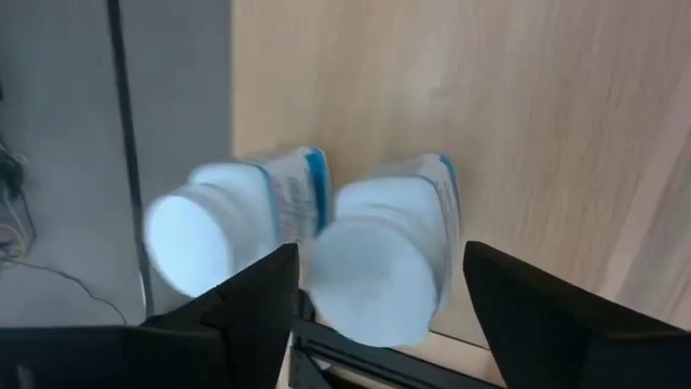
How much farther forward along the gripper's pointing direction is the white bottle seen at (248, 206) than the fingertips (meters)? 0.022m.
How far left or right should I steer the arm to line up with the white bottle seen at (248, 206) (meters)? Left: 0.047m.
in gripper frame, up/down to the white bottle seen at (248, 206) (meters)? Up: 0.009m.
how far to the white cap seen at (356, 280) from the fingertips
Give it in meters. 0.016m.
